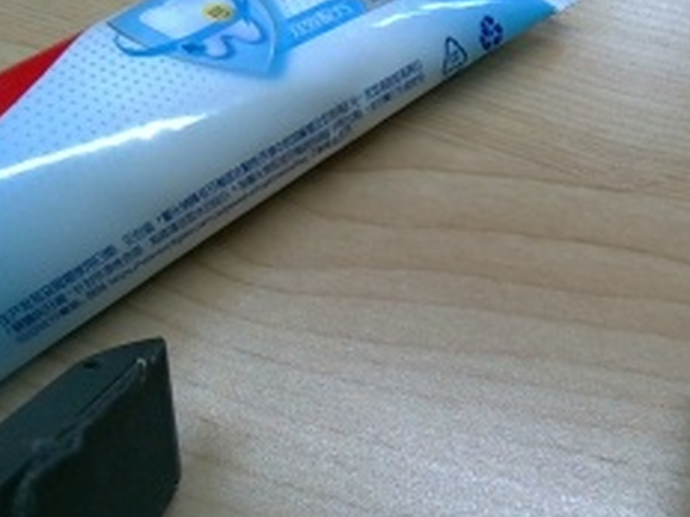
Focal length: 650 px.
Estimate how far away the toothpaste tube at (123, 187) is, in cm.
10.2
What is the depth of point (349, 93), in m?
0.116
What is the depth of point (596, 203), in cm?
12.5
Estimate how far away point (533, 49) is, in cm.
14.4
